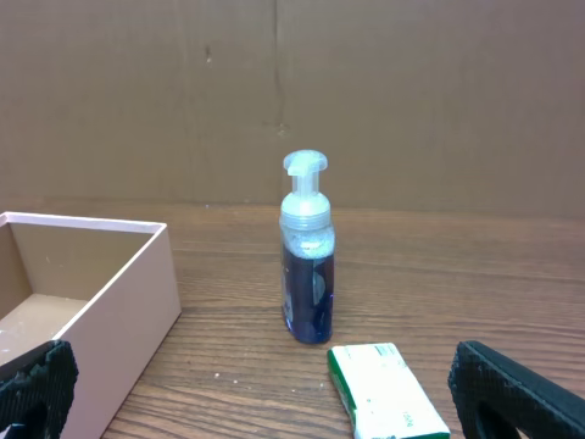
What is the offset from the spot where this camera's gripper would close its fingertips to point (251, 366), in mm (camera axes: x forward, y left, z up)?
(242, 27, -91)

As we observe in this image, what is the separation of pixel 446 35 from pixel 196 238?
1.375ft

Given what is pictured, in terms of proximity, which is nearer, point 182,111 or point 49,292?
point 49,292

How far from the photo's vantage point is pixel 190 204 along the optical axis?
657mm

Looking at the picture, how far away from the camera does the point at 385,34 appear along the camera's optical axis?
0.52 metres

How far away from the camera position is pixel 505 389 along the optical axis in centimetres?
7.8

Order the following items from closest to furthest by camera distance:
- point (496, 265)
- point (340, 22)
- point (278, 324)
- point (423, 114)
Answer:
point (278, 324) < point (496, 265) < point (340, 22) < point (423, 114)

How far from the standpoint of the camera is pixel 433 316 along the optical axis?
1.309ft

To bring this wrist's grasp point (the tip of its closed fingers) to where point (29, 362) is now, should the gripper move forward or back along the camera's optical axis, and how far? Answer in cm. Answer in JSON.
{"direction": "back", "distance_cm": 2.0}

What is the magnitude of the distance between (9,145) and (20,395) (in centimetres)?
76.3

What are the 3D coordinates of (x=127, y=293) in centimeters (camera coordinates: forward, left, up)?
(29.2, 12.6, -5.7)

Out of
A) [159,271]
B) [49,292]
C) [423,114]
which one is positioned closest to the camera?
[159,271]

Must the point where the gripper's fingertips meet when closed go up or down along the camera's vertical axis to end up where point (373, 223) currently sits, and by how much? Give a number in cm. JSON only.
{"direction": "up", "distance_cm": 2.8}

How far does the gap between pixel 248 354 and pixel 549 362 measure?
252mm

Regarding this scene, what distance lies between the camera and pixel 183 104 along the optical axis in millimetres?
592

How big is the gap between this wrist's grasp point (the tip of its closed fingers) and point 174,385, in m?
0.26

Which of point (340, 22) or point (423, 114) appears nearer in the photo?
point (340, 22)

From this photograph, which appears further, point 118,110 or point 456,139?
point 118,110

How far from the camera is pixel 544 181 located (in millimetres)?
579

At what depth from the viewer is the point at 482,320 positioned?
1.293 feet

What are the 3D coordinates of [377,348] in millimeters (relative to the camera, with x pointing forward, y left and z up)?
(322, -67, -102)

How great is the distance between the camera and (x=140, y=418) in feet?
0.95

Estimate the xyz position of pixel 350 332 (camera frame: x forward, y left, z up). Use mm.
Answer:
(378, -53, -106)

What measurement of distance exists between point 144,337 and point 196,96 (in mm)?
385

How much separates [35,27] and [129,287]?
0.51 metres

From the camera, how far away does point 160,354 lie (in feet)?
1.14

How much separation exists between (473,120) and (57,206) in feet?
2.20
